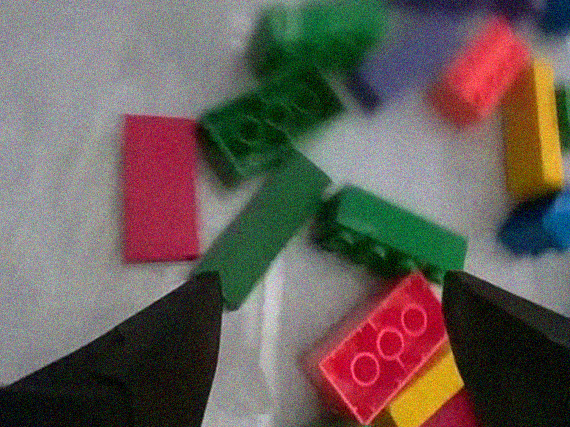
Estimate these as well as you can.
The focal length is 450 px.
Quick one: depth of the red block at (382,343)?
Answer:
roughly 19.9 centimetres
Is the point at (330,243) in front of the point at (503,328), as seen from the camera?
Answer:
nope
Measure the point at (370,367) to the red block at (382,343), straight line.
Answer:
roughly 1.2 centimetres
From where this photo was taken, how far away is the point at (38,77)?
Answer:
roughly 19.3 centimetres
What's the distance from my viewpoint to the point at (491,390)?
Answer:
roughly 8.4 centimetres
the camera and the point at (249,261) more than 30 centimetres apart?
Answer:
nope
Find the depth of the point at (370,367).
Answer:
roughly 19.2 centimetres
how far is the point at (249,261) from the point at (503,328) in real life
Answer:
roughly 12.5 centimetres
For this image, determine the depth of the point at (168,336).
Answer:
roughly 7.2 centimetres
